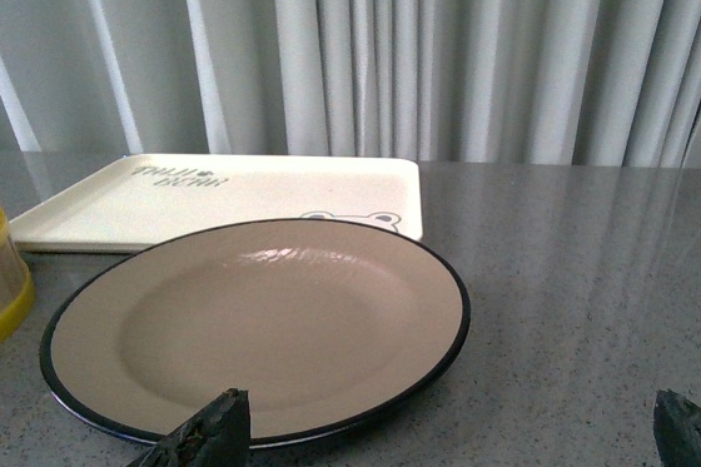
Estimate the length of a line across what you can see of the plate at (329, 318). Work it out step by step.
True size ≈ 21.1 cm
Edges: (40, 356), (468, 313)
Apparent size = √((468 - 40)² + (356 - 313)²) = 430 px
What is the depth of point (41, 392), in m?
0.285
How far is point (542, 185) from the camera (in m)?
0.626
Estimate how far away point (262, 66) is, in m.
0.673
